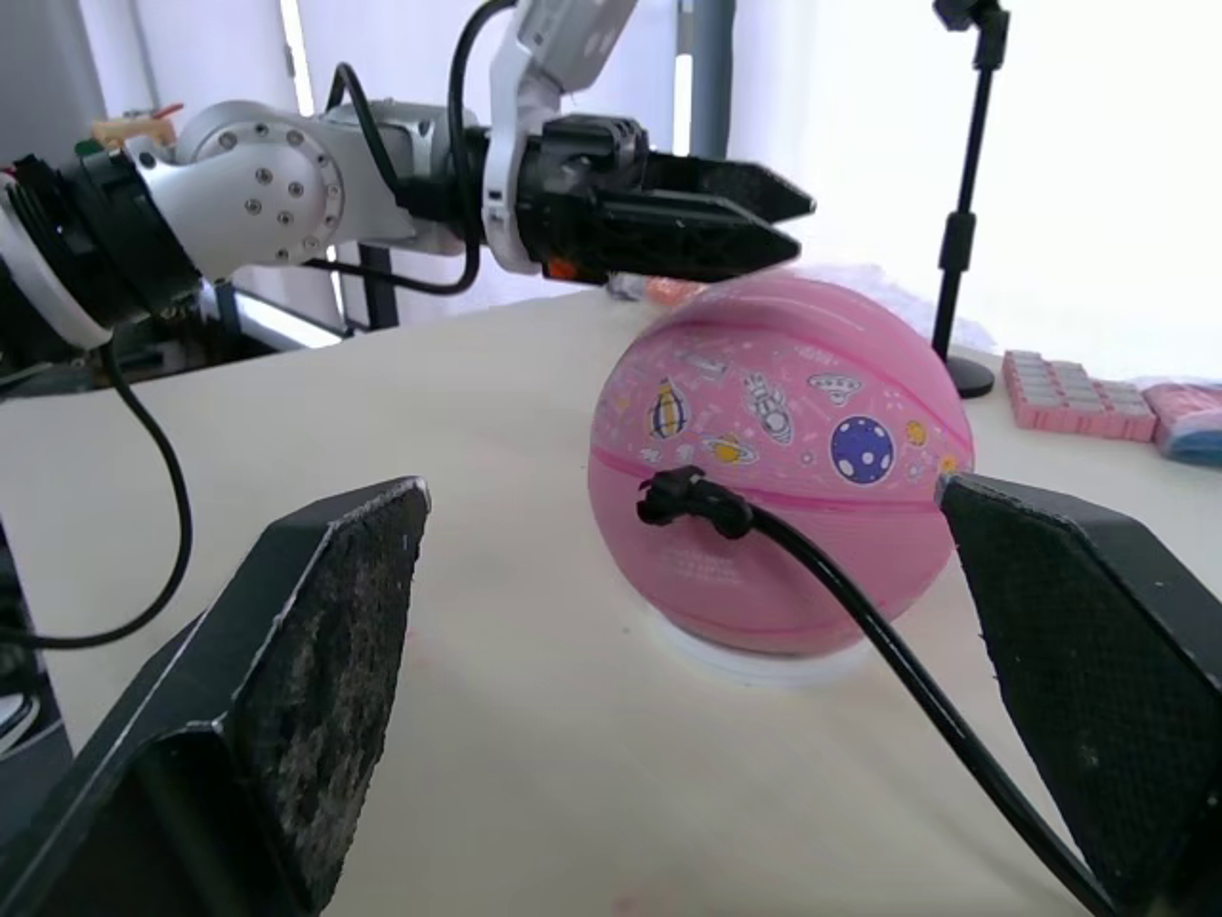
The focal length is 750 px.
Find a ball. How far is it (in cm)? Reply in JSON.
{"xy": [783, 383], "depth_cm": 28.6}
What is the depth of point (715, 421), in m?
0.288
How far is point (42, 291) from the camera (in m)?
0.251
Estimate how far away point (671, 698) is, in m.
0.321
